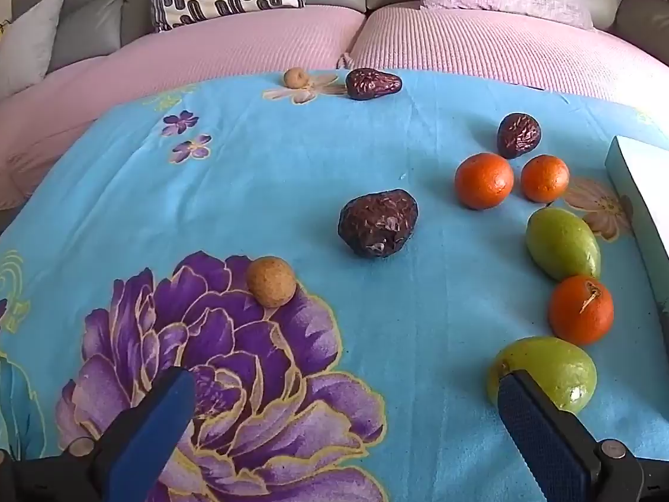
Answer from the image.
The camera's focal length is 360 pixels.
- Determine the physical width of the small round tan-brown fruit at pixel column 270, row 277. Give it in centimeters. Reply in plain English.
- 2.3 centimeters, roughly.
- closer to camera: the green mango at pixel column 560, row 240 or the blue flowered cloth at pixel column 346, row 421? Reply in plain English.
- The blue flowered cloth is closer.
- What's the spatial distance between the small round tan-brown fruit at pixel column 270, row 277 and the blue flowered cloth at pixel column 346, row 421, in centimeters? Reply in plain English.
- Somewhere around 7.7 centimeters.
